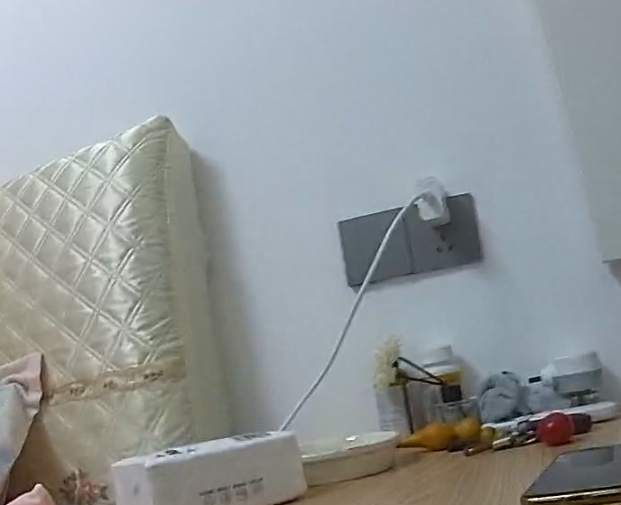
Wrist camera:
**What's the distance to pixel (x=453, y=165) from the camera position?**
81.4 cm.

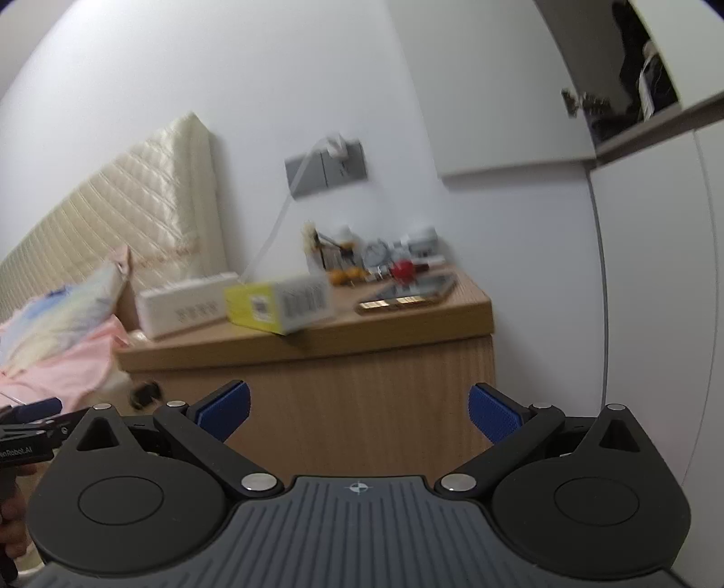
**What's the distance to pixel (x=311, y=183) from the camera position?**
68.4 cm.

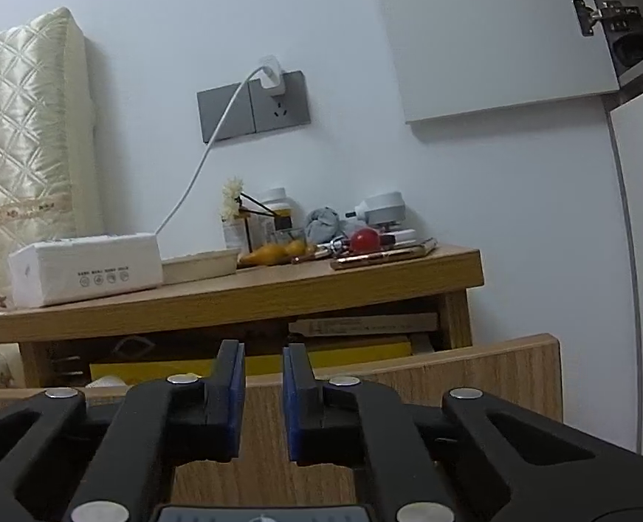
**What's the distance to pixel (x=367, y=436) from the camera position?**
7.8 cm.

